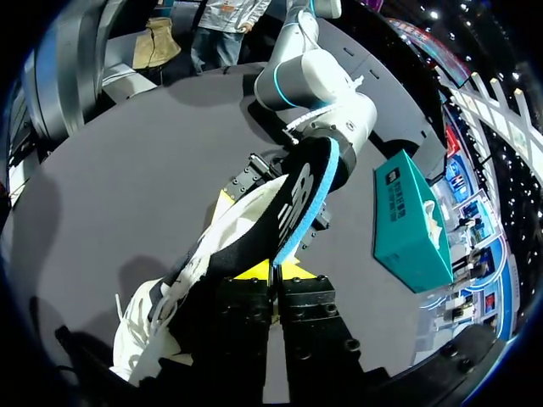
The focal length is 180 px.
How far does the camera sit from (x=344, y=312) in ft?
0.796

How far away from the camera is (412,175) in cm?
37.8

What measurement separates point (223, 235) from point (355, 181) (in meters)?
0.419

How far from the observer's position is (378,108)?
1.922 meters

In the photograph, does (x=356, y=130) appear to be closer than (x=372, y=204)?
Yes

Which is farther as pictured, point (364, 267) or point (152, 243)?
point (364, 267)

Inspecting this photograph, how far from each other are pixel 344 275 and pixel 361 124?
0.867ft

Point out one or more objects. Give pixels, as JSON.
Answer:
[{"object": "insole", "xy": [299, 199]}]

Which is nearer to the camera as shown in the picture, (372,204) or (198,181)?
(198,181)

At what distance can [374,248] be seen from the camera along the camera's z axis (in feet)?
1.197

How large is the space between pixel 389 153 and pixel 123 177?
2.893 meters

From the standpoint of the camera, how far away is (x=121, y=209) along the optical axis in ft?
0.533

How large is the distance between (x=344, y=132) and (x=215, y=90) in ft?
1.046

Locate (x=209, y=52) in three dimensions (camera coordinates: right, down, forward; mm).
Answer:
(-518, -1125, 1007)

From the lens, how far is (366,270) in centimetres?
31.7

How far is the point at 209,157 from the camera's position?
0.267m

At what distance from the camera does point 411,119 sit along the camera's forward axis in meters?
1.770

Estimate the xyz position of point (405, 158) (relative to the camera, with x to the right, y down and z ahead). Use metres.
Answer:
(0.408, -0.117, 0.450)
